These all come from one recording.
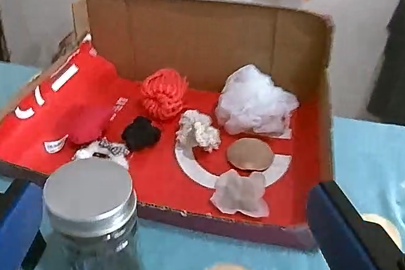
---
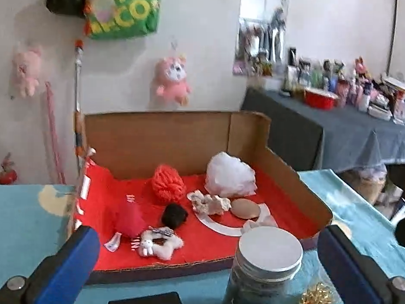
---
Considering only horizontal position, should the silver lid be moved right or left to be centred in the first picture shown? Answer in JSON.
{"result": "right"}
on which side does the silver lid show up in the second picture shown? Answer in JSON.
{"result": "right"}
